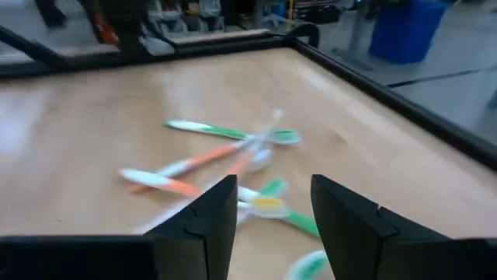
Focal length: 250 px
Prompt: Along the approach axis, how far is the green-and-white toothbrush located at (x=287, y=136) ahead of the jaws, in inches?
Response: 7.5

Prompt: What side-to-side motion aligns the claw with the green-and-white toothbrush located at (x=287, y=136), in inches? Count right as positive.
Response: 1.4

